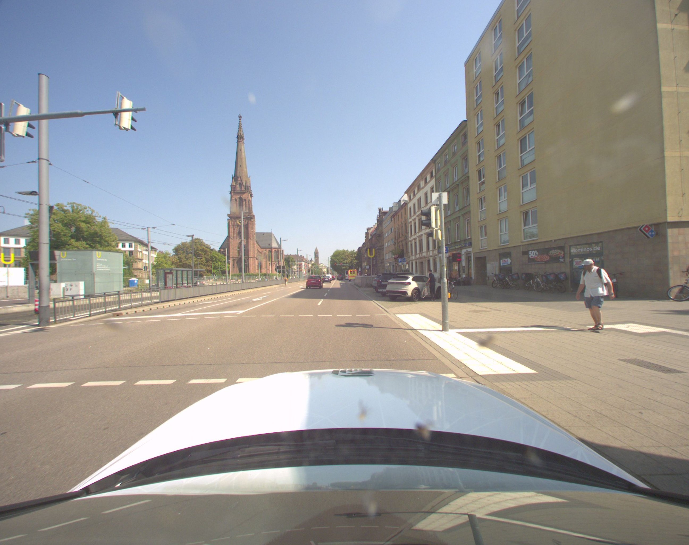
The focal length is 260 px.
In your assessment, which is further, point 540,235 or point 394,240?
point 394,240

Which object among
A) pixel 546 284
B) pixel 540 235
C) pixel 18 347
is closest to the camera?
pixel 18 347

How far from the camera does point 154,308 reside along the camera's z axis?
46.1 ft

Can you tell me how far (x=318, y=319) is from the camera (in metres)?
8.52

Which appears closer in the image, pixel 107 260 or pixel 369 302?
pixel 369 302

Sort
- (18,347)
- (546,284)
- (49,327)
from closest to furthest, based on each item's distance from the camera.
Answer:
(18,347) → (49,327) → (546,284)

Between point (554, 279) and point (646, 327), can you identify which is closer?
point (646, 327)

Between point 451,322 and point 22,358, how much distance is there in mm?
9906

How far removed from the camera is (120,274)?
25.6 m

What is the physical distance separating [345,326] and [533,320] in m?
5.84

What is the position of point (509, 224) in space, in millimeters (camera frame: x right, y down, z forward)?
(12766, -3619, 20504)

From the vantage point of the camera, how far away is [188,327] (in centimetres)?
750

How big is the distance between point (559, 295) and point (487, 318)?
9089mm

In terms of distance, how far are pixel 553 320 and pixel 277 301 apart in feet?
40.3

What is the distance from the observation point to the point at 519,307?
1074cm

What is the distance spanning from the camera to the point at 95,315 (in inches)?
444

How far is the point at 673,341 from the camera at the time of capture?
210 inches

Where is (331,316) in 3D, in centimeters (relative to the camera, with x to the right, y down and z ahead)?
(-65, 162, 935)

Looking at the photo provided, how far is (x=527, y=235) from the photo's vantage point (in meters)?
19.0

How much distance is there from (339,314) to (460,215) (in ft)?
79.8

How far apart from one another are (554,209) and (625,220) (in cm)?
423

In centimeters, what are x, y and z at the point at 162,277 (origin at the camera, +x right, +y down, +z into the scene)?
(-2265, 79, 3123)

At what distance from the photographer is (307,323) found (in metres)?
7.99
